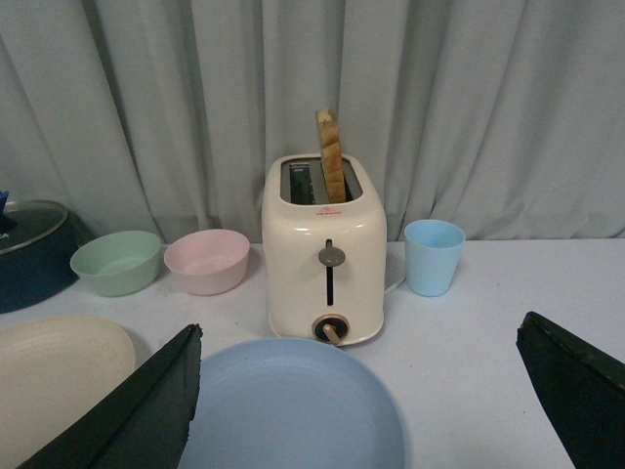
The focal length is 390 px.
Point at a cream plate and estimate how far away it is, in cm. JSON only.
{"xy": [62, 362], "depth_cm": 42.4}
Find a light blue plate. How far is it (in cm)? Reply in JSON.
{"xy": [285, 403], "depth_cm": 37.3}
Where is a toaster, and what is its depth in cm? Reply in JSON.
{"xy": [324, 248], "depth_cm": 36.0}
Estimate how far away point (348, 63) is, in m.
0.465
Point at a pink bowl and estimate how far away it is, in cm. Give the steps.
Location: (207, 261)
Endpoints: (165, 262), (246, 262)
Apparent size = 246 - 165 = 81 px
Actual size ≈ 11.1 cm
Depth = focal length · actual size / apparent size = 390 · 11.1 / 81 = 53.4 cm
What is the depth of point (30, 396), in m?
0.389
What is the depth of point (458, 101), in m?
0.492
